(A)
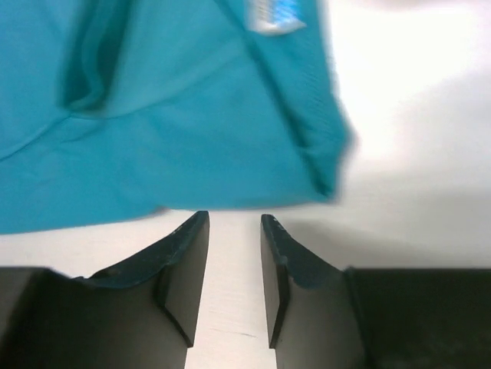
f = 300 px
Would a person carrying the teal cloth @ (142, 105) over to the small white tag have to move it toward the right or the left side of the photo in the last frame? right
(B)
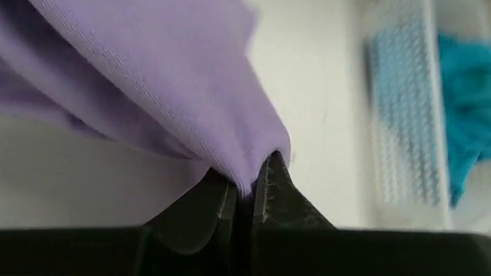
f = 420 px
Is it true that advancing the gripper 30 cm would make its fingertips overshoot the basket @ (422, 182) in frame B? Yes.
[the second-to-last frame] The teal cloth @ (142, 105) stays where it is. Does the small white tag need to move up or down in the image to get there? down
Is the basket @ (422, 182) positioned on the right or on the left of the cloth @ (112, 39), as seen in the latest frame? right
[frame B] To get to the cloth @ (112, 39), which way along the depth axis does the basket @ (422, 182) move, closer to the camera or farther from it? closer
